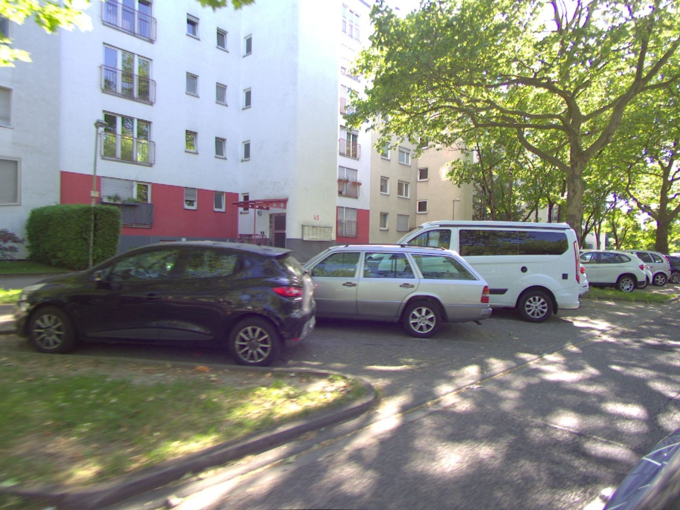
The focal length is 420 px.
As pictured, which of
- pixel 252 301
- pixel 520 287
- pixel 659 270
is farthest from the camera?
pixel 659 270

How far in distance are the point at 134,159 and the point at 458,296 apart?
16825 millimetres

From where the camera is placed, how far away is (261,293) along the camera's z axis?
15.9ft

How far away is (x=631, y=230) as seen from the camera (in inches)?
2468

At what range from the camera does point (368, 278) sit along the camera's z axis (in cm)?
714

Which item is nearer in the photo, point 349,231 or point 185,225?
point 185,225

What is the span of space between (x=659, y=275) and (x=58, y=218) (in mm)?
24890

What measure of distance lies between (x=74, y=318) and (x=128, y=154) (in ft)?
50.6

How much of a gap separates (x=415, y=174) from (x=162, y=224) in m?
23.7

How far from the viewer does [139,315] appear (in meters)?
5.00

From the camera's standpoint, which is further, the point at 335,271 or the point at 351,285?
the point at 335,271

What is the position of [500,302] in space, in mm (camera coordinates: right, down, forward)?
(3411, 969, 9201)

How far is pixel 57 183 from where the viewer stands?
16058mm

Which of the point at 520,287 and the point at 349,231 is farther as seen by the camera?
the point at 349,231

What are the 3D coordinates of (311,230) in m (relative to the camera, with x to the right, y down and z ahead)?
(-1.46, -1.16, 21.13)

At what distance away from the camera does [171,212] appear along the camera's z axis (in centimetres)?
1997

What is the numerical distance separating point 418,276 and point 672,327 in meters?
5.87

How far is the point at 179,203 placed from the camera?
2030 centimetres

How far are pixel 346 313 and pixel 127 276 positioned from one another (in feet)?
11.4

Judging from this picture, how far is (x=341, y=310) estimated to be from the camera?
714 centimetres

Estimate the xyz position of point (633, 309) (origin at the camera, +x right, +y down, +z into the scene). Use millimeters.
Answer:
(7766, 1381, 11638)

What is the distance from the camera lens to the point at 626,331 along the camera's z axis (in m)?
8.60

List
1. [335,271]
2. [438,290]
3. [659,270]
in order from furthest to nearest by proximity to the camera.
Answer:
1. [659,270]
2. [335,271]
3. [438,290]
